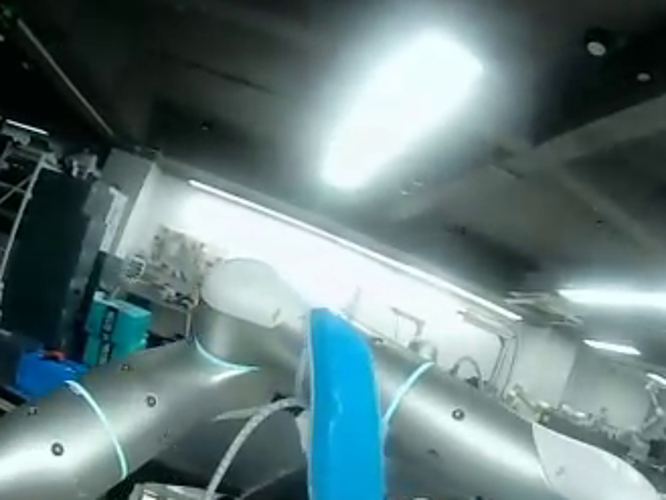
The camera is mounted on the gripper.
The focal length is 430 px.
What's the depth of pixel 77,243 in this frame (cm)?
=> 146.8 cm
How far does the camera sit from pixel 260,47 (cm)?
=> 291.5 cm
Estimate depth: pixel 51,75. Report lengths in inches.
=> 122.4 in
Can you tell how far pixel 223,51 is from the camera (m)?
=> 3.116 m
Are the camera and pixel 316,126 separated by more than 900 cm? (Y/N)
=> N
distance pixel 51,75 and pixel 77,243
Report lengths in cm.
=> 282.3 cm
